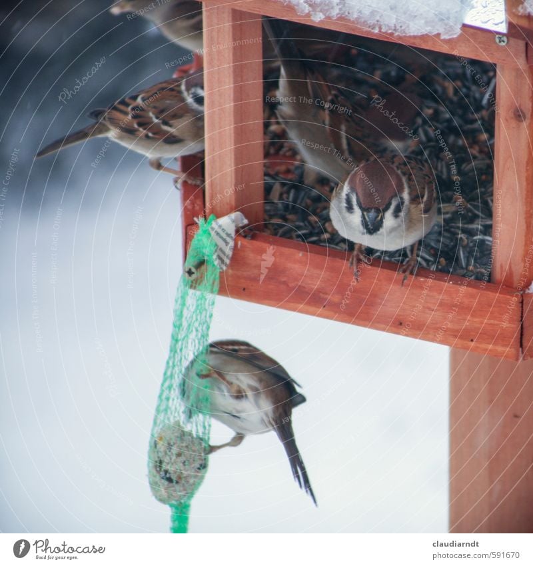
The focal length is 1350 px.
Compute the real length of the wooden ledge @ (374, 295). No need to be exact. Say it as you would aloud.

twenty-four centimetres

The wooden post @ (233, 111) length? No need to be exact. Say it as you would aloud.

fifteen centimetres

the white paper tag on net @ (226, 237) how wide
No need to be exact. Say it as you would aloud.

two centimetres

